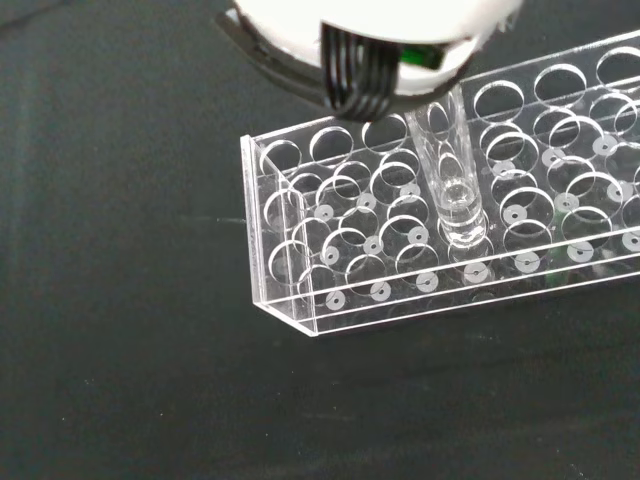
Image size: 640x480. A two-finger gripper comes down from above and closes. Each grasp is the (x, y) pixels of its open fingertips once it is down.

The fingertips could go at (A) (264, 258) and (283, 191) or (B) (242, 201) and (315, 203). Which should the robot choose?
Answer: B

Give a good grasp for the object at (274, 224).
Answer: [[245, 222], [318, 211]]

